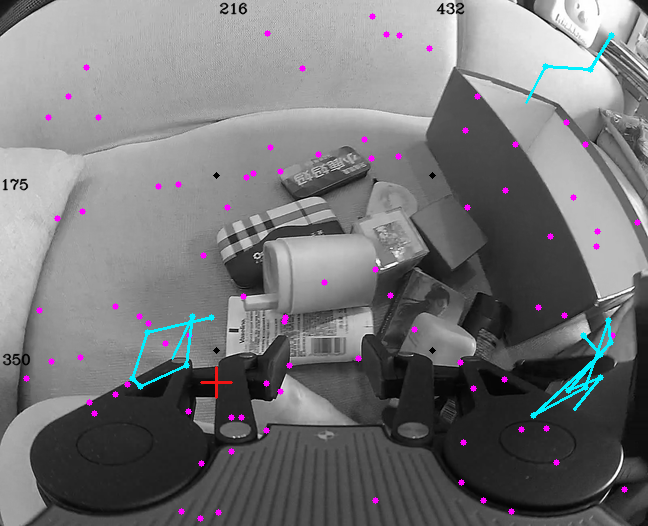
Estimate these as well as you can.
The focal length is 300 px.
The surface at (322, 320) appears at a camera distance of 21.4 cm.
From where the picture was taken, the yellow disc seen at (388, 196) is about 27.2 cm away.
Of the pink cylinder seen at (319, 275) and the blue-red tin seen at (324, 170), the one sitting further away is the blue-red tin.
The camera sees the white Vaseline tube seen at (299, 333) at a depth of 21.4 cm.
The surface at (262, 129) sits 33.4 cm from the camera.
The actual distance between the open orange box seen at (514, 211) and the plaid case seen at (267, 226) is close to 21.1 cm.
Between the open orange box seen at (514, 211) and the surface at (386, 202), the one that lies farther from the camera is the surface at (386, 202).
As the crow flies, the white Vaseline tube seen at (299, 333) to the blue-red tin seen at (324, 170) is 15.9 cm.
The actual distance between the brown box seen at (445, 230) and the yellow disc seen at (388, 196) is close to 6.8 cm.
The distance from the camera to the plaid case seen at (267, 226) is 23.9 cm.
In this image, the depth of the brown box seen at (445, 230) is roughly 22.9 cm.
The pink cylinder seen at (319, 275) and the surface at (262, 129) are 24.0 cm apart.
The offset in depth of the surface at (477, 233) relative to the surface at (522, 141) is -8.8 cm.
